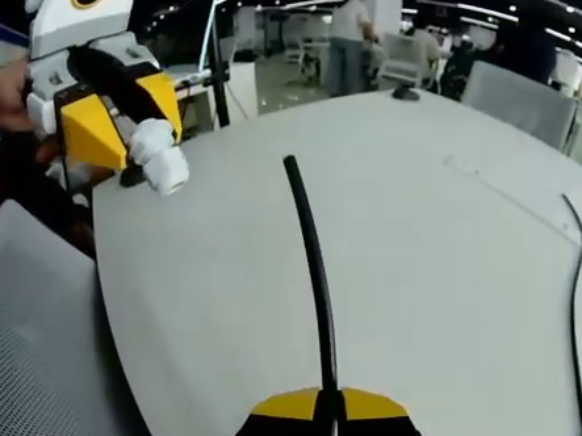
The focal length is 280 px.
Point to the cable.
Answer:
(315, 256)

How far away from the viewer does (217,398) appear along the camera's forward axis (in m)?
0.178

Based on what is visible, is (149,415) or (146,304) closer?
(149,415)

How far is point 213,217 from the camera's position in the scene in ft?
1.180

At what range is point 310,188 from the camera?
0.398 meters

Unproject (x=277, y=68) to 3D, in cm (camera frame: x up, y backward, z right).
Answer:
(275.1, -459.5, -30.0)

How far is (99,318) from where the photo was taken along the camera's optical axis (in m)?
0.251

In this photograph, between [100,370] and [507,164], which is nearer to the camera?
[100,370]

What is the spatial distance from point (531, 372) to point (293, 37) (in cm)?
589.3

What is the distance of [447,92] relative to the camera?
1999mm

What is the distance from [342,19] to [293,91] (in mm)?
1428

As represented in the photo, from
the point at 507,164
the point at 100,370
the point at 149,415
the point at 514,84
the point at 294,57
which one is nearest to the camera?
the point at 149,415

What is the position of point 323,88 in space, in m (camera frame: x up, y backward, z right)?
(1.932, -3.794, 0.437)

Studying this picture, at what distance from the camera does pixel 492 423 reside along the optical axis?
0.129m

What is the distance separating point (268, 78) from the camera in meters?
4.495

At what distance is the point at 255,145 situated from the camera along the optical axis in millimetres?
539

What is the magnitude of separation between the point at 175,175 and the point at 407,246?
263mm

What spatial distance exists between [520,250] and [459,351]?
196 millimetres
